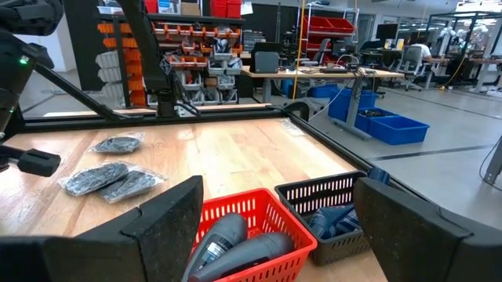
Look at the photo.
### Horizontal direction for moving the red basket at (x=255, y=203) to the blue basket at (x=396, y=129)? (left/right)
right

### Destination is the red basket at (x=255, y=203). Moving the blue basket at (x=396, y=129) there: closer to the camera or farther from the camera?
closer

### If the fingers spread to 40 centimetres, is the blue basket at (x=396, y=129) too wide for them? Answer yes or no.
yes

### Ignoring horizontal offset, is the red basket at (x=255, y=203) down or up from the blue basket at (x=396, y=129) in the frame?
down

